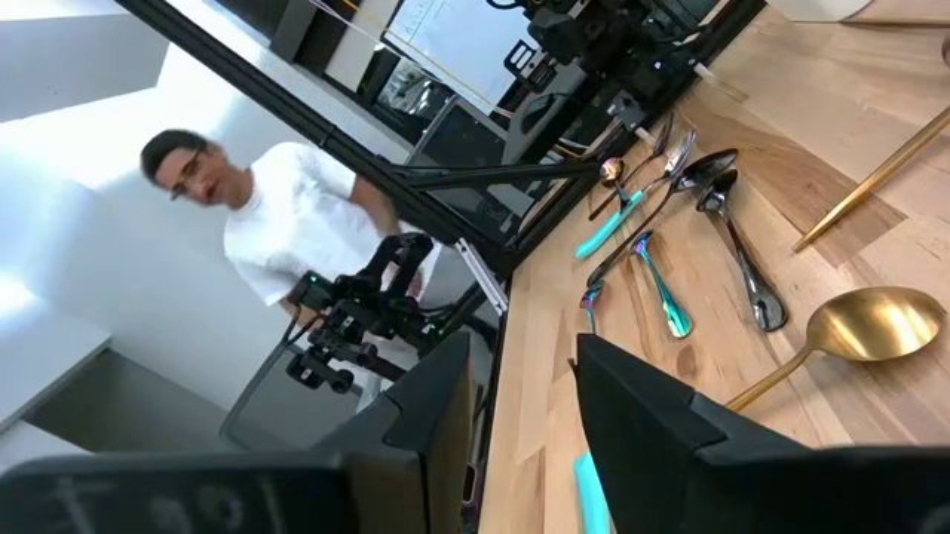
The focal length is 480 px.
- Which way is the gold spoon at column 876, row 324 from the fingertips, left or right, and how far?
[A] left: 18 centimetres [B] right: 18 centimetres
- B
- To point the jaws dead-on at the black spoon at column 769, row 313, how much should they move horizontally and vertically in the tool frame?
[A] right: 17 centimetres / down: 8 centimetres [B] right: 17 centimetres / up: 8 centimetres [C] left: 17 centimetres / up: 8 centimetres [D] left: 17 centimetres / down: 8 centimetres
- A
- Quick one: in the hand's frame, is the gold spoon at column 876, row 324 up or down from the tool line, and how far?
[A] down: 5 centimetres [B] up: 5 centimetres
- A
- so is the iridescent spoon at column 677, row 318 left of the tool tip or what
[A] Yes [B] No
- B
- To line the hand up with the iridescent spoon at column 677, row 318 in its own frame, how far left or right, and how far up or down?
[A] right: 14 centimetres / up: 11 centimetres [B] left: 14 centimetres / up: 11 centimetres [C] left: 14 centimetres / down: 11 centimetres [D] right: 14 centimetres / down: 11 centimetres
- D
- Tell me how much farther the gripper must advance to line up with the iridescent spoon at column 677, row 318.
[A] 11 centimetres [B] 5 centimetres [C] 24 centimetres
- C
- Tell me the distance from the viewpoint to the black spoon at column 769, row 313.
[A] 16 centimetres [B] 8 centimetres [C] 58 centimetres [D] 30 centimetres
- D
